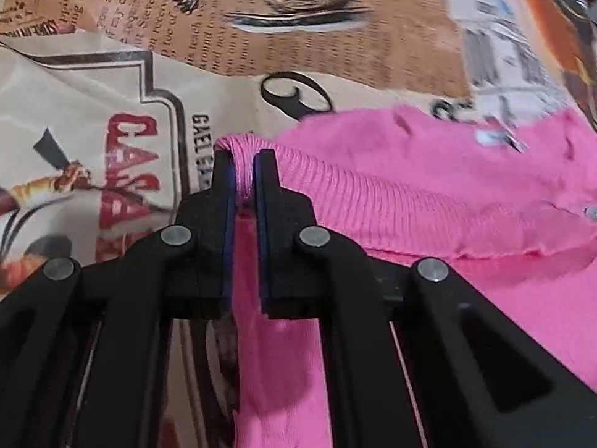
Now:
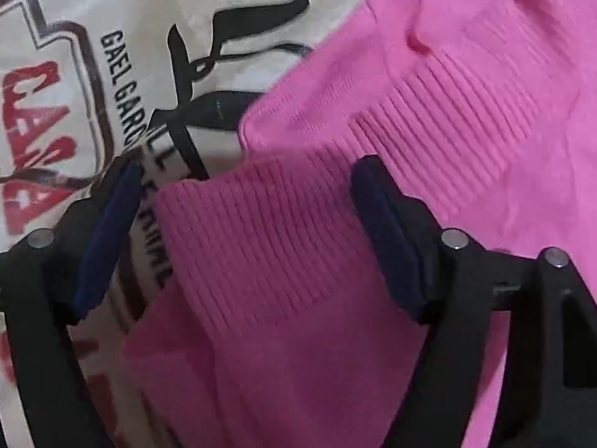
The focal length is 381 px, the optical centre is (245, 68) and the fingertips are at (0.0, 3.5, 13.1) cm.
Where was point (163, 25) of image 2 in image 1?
[242, 127]
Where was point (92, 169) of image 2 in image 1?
[171, 203]
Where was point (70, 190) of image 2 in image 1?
[151, 211]
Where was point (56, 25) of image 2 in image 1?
[160, 91]
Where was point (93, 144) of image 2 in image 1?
[173, 187]
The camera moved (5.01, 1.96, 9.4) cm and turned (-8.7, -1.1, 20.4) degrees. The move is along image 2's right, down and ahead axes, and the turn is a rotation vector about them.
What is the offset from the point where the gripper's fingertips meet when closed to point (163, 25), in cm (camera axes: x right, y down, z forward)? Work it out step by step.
Match in image 1: (242, 127)
Lens distortion: small
Corrected for the turn = (242, 127) rotated by (8.7, 1.1, -20.4) degrees = (260, 66)
Disparity in x = 260 − 163 = 97 px
Pixels from centre = 260 − 245 = 15 px
Depth = (focal length × move right − pixels from centre × move ahead) / disparity = (381 × 5.01 − 15 × 9.4) / 97 = (1908.81 − 141) / 97 = 1767.81 / 97 = 18.2 cm
Right of the camera = (x − centre x) × depth / focal length = (163 − 245) × 18.2 / 381 = -3.9 cm
Down from the camera = (y − centre y) × depth / focal length = (25 − 68) × 18.2 / 381 = -2.1 cm
Offset = (right, down, depth) − fingertips = (-3.9, -2.1, 18.2) − (0.0, 3.5, 13.1) = (-3.9, -5.6, 5.1) cm
Between the fingers? no
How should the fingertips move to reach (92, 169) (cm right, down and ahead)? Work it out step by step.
Match in image 1: (171, 203)
Lens distortion: too large to triangulate
Depth ≈ 15.1 cm
Right of the camera ≈ -6.6 cm
Down from the camera ≈ 4.3 cm
Offset = (right, down, depth) − fingertips = (-6.6, 4.3, 15.1) − (0.0, 3.5, 13.1) = (-6.6, 0.8, 2.0) cm
Between the fingers? no
